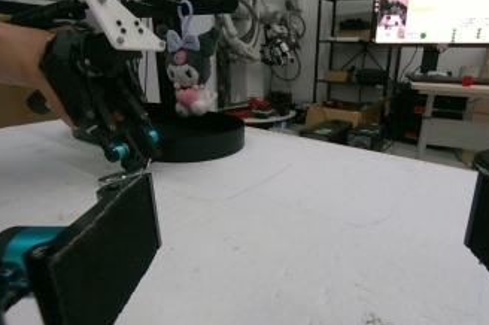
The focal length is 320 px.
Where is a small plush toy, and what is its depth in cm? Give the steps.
Location: (190, 48)
Endpoints: (186, 17), (206, 110)
Span in the image = √((206 − 186)² + (110 − 17)²) = 95 px
Actual span ≈ 12.8 cm
Distance from the camera = focal length × actual span ÷ span in the image = 320 × 12.8 ÷ 95 = 43.1 cm
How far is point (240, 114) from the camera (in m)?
2.91
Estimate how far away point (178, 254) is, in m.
0.22
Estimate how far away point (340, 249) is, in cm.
22.7
